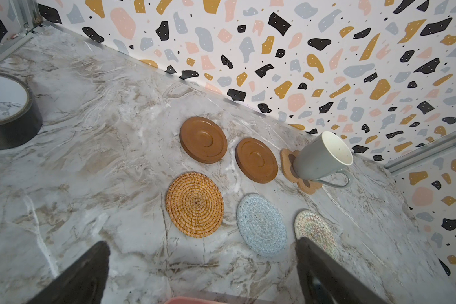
The arm's lateral step to align the jaws with the rattan coaster at (194, 201) is 9 mm to the left.
To line up with the pale blue coaster at (262, 228), the gripper must shift right.
